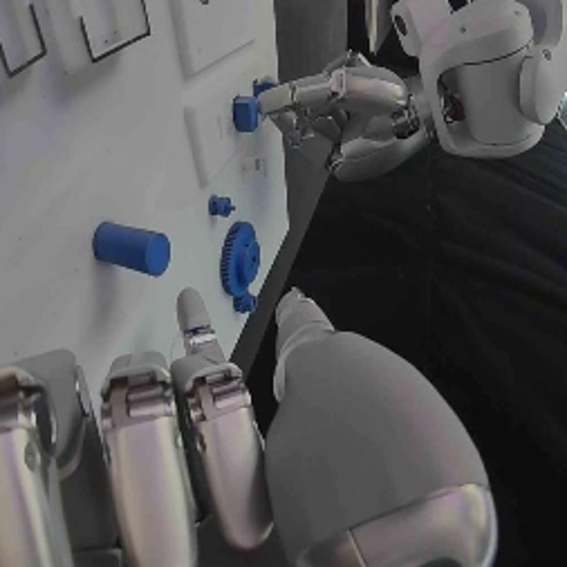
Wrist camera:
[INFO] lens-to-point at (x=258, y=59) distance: 25 centimeters
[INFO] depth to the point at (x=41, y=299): 10 centimeters
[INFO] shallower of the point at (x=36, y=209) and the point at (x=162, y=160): the point at (x=36, y=209)
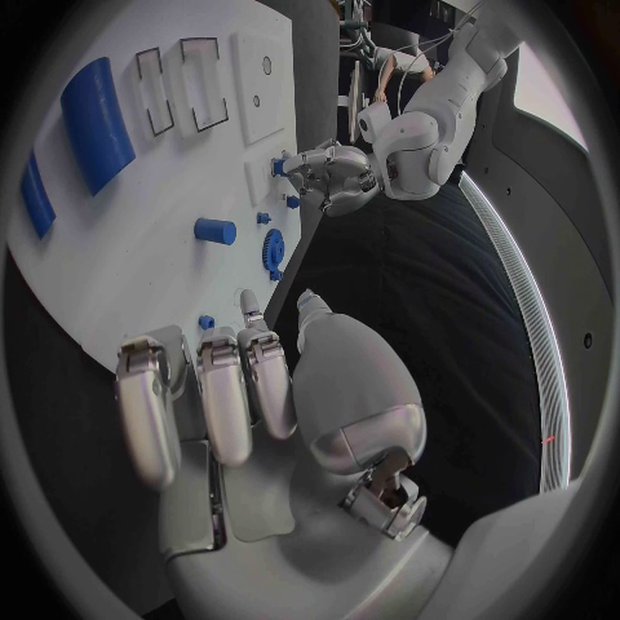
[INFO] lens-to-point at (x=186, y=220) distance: 12 centimeters
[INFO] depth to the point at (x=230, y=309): 22 centimeters
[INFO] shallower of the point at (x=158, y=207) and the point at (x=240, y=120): the point at (x=158, y=207)
